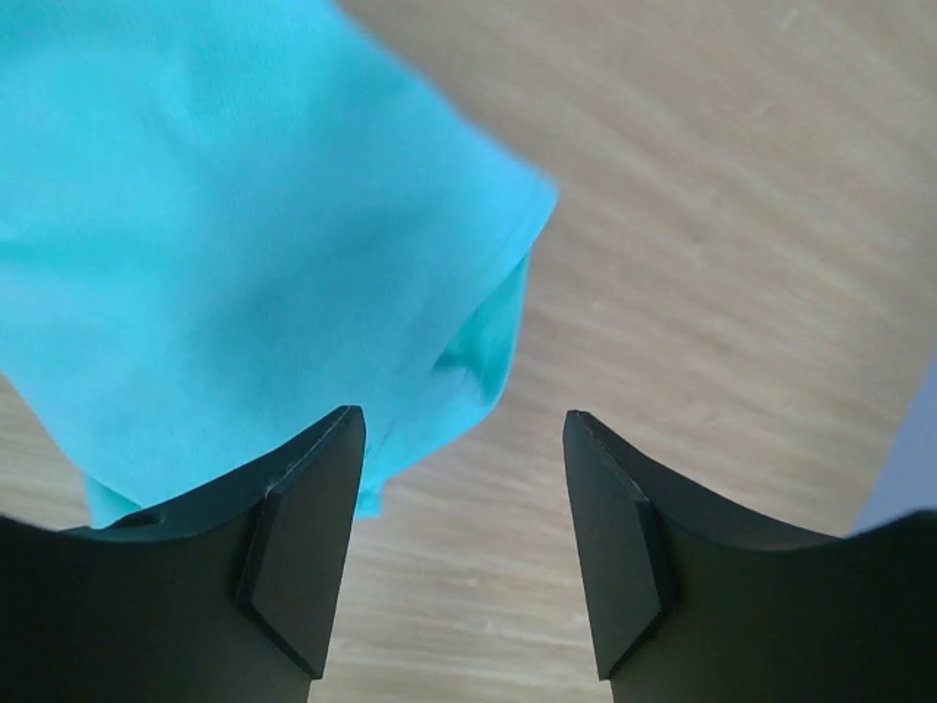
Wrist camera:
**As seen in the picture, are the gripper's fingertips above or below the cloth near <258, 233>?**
below

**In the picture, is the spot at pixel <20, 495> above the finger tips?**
no

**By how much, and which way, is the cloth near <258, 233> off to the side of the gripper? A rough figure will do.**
7 centimetres left

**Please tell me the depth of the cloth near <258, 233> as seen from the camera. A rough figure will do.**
18 centimetres

